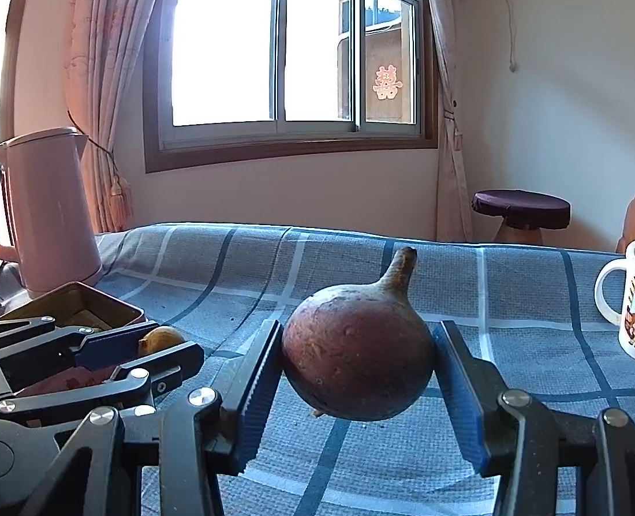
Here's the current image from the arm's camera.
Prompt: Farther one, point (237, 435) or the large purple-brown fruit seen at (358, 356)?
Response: The large purple-brown fruit seen at (358, 356).

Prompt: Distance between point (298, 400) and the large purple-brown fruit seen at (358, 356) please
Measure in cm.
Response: 17.4 cm.

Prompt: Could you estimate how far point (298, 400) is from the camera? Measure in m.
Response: 0.246 m.

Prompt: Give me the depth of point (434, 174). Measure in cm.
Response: 225.0 cm.

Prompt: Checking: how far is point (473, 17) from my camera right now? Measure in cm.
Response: 194.3 cm.

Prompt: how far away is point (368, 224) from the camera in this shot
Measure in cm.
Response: 192.2 cm.

